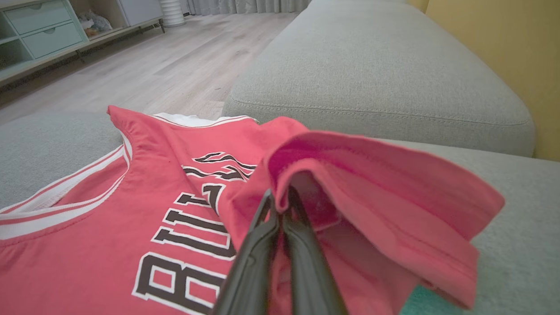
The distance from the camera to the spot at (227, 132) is 237 mm.
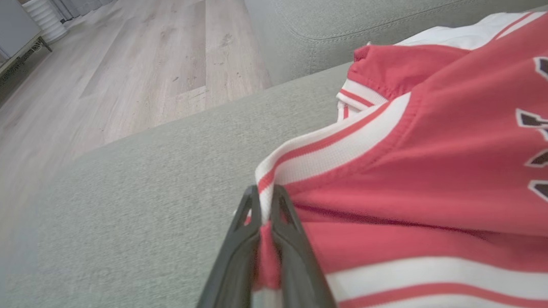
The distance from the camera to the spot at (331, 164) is 110 mm.
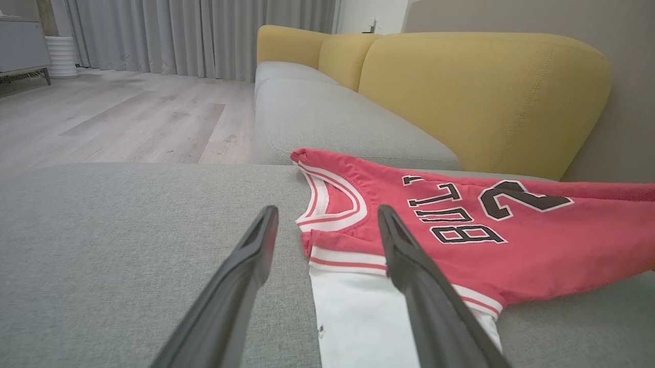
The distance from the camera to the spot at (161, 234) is 227 mm.
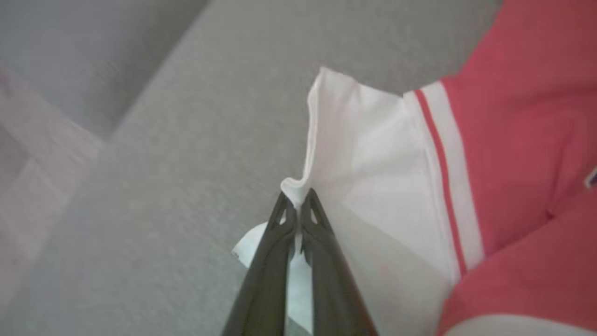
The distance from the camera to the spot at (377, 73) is 121 mm.
